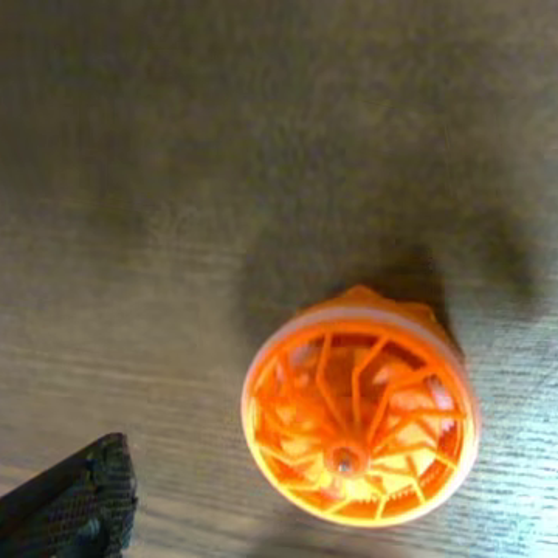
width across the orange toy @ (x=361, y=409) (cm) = 5.2
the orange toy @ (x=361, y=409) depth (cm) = 10.4
